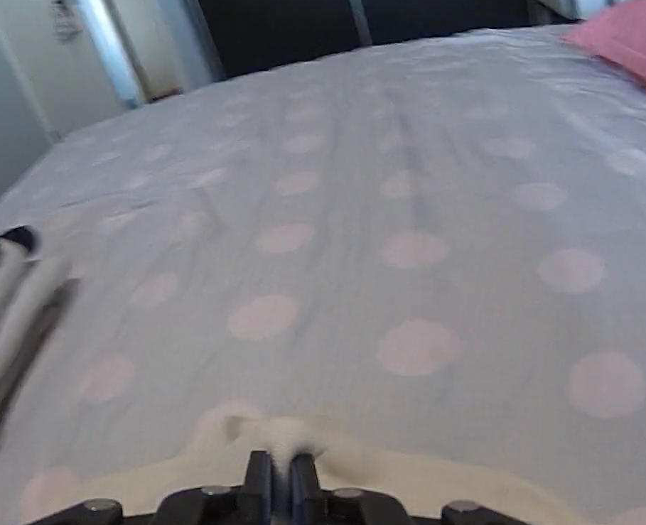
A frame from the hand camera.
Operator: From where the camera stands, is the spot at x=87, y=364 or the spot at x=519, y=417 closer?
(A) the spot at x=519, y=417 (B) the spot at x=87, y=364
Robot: A
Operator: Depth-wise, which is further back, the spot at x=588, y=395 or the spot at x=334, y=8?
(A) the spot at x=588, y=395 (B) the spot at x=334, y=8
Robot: B
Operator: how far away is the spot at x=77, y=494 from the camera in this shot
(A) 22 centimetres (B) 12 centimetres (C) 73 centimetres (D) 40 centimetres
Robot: D
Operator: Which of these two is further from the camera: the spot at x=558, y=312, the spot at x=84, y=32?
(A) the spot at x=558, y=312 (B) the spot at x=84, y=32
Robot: B
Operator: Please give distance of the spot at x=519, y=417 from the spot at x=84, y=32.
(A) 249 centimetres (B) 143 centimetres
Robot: A
